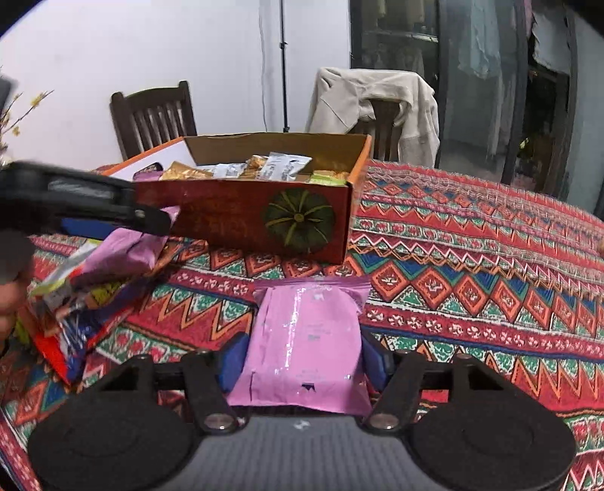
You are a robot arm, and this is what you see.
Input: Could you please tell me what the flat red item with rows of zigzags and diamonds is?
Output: A patterned tablecloth
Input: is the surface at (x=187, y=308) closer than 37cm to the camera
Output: Yes.
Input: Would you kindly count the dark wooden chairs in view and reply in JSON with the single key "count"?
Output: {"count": 2}
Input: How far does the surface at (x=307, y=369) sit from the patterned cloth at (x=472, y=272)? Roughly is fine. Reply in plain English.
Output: The segment joining the patterned cloth at (x=472, y=272) and the surface at (x=307, y=369) has a length of 19cm.
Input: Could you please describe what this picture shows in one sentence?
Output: A gripper is at a pink packet on a table with a colourful patterned cloth, with an open box of packets, some other packaging and wooden chairs beyond it.
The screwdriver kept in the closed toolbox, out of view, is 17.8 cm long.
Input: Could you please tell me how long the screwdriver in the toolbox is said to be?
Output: 17.8 cm
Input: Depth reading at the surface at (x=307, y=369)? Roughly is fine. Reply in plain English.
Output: From the lens, the surface at (x=307, y=369) is about 11cm away.
